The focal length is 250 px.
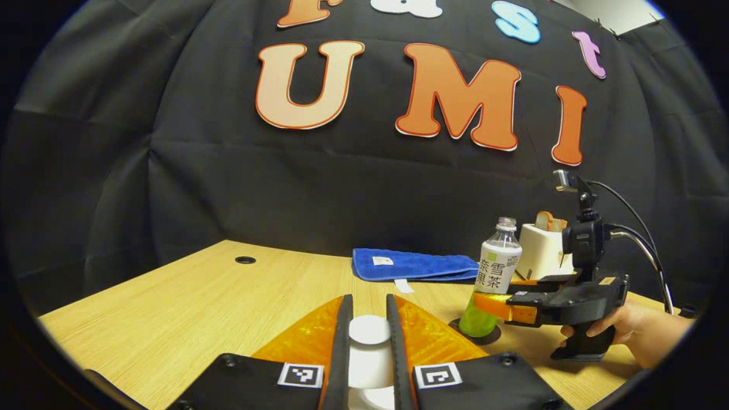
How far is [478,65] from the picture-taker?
0.547m

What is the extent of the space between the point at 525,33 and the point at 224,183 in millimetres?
1130

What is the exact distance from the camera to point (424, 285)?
551 millimetres

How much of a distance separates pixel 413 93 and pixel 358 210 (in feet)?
1.282

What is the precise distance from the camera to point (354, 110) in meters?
0.604

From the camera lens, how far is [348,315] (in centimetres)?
11.9

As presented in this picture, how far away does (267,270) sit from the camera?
53.8 centimetres

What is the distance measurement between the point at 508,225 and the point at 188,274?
0.593m

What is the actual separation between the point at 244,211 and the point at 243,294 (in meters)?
0.340

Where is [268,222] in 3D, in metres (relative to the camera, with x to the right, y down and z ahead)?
(-0.278, 0.059, 0.679)

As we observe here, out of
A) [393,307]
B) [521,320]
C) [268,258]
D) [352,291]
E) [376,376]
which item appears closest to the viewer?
[376,376]

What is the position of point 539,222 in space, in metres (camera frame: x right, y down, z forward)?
(0.479, 0.060, 0.553)

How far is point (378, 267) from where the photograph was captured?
1.993 ft

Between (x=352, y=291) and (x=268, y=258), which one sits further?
(x=268, y=258)

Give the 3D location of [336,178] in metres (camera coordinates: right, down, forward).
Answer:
(-0.074, -0.080, 0.647)

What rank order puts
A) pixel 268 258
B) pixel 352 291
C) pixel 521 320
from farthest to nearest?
1. pixel 268 258
2. pixel 352 291
3. pixel 521 320

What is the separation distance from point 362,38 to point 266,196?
59.0 cm

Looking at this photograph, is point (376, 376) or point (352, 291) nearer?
point (376, 376)

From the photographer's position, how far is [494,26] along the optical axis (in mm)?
506

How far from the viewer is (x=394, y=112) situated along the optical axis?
23.64 inches

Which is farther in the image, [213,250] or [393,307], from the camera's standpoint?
[213,250]

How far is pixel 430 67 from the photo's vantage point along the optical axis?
56.0 centimetres

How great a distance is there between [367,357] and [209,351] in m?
0.271
